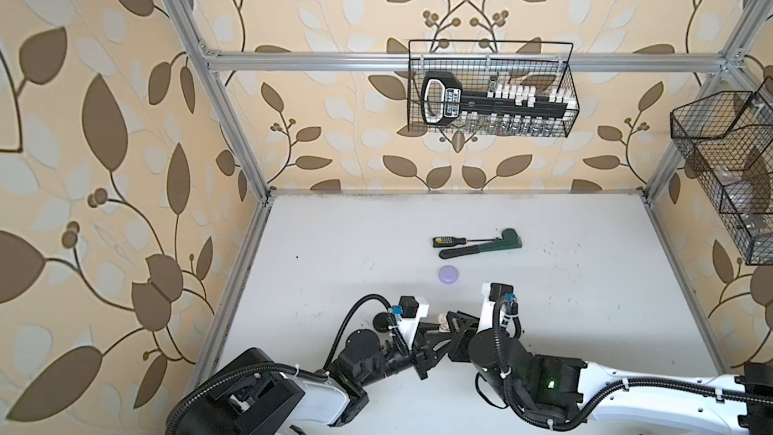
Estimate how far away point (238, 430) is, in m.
0.444
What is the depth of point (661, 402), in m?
0.474
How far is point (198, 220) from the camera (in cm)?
94.6
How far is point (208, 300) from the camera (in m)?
0.992
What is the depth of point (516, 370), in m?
0.535
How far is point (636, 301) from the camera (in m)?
0.999
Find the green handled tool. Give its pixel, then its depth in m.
(455, 247), 1.091 m
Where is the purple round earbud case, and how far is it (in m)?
(448, 274), 1.040 m
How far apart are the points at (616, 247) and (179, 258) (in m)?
1.066
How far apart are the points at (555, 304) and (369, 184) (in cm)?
63.9
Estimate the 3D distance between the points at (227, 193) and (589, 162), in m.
1.018
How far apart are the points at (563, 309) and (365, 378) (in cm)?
53.6
